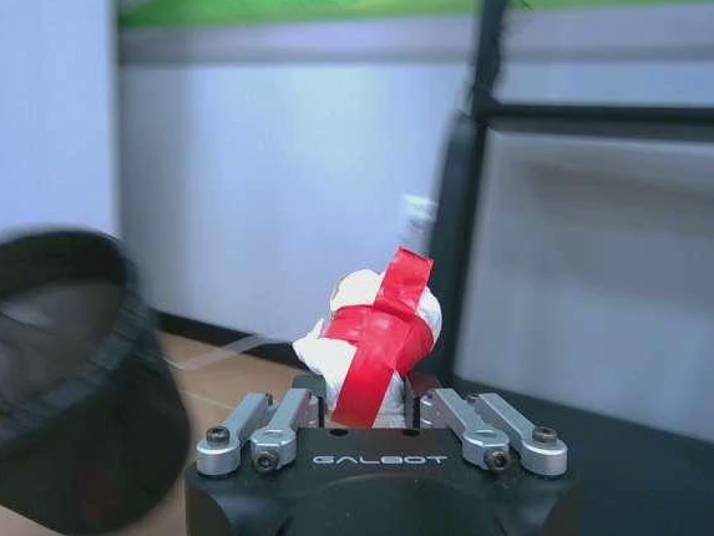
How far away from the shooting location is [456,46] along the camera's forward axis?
3.001 ft

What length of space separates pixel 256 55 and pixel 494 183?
58.6cm

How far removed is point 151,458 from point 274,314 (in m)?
0.73

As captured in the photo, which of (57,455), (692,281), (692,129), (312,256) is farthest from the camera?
(312,256)

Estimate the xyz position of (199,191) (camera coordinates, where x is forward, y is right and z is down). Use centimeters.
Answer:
(119.0, -38.9, -18.9)

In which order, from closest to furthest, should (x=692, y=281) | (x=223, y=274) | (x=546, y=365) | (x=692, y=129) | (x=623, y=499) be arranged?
1. (x=692, y=129)
2. (x=623, y=499)
3. (x=692, y=281)
4. (x=546, y=365)
5. (x=223, y=274)

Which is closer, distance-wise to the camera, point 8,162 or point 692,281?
point 8,162

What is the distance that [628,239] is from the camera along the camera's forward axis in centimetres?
87.4

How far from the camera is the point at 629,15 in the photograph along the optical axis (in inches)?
31.85

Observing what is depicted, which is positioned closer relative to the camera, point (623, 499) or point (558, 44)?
point (623, 499)

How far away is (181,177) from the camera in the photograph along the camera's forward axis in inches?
47.39

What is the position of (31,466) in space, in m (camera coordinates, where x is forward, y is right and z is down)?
(0.341, -0.238, 0.146)

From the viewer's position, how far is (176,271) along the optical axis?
4.170 ft

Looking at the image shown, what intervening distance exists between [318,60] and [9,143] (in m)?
0.59

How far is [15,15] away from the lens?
719mm

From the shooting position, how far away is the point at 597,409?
94.1cm

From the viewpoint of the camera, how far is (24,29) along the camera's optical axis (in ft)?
2.41

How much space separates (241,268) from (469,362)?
0.58 meters

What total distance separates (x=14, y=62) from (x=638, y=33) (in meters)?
0.99

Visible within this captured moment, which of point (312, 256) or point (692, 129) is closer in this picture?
point (692, 129)

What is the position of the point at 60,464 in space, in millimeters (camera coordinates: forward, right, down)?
(360, -228, 151)

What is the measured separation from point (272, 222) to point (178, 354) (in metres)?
0.40

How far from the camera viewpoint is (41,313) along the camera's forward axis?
476mm
